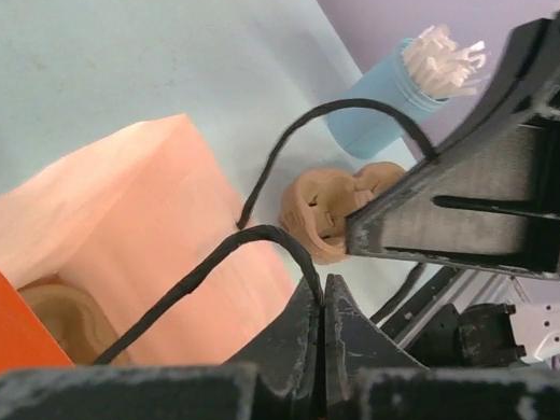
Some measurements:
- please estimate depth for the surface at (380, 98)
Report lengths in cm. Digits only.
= 62.8
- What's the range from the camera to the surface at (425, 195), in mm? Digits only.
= 167
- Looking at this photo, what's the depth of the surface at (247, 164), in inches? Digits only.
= 23.2
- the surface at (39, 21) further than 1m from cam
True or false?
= False
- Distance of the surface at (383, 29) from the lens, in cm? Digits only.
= 83.3
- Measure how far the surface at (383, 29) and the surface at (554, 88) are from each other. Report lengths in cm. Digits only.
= 74.1
